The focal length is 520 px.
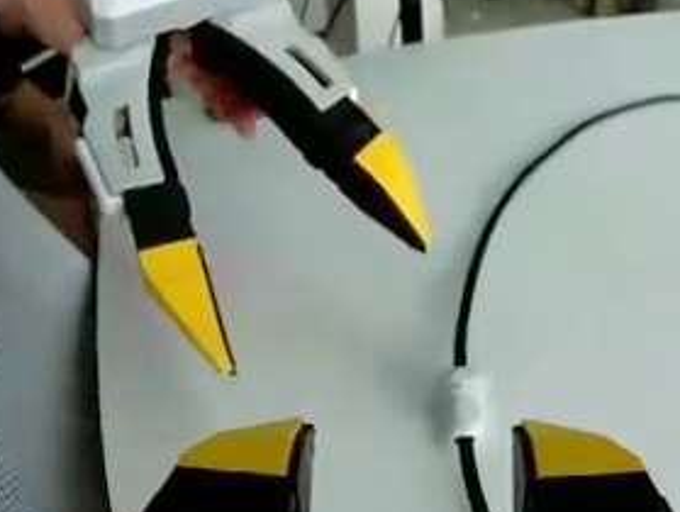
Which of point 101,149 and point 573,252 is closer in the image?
point 101,149

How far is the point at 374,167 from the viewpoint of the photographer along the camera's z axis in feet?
0.666

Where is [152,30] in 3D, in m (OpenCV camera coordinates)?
(-0.074, -0.083, 0.175)

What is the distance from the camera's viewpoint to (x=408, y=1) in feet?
2.196

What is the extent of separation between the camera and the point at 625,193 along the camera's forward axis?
0.324m

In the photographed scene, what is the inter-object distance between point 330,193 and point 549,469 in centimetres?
29.3

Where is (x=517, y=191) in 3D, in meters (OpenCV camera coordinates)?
(0.123, -0.043, 0.341)

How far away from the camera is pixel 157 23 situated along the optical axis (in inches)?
6.78

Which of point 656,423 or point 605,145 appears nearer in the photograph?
point 656,423

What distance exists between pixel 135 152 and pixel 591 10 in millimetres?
3715

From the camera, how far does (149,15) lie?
0.543 ft

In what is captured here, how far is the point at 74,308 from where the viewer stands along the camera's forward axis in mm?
294

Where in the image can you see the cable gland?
(466,403)

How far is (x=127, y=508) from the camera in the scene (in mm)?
193

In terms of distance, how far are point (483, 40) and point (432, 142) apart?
0.275 metres

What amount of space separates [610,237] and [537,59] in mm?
325

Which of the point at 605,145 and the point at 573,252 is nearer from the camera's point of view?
the point at 573,252

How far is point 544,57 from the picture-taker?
533mm
